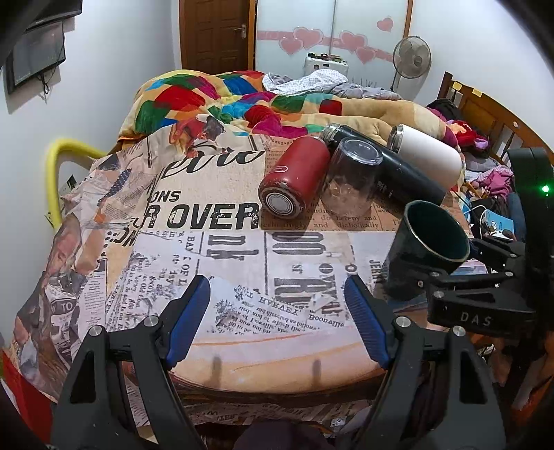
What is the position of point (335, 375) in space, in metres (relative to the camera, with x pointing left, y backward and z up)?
(-0.053, -0.152, -0.139)

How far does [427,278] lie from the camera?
0.375ft

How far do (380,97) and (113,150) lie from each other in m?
1.02

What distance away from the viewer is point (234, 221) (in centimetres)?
25.6

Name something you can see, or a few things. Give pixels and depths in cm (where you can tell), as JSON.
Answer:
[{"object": "cup", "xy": [428, 249], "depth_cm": 12.7}, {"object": "white flask", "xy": [426, 154], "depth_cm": 27.0}, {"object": "clear glass", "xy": [350, 177]}, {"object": "newspaper-print cloth", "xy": [215, 242], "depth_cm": 23.6}, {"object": "black flask", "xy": [388, 166], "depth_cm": 25.4}, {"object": "colourful quilt", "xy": [222, 100], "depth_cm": 73.3}]

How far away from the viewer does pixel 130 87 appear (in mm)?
1197

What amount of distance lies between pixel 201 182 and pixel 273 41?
2.00 m

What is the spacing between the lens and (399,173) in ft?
0.81

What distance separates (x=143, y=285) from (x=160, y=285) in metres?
0.02

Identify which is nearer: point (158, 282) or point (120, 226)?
point (158, 282)

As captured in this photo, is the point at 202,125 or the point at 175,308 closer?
the point at 175,308

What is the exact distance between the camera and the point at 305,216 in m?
0.26

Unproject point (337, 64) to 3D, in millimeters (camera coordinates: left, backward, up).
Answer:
(-494, -1354, 1315)

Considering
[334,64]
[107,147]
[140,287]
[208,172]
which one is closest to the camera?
[140,287]

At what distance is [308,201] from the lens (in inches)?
8.92

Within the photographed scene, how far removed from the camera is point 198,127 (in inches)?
18.24

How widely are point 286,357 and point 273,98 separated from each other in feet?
2.71

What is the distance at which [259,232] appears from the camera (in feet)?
0.81
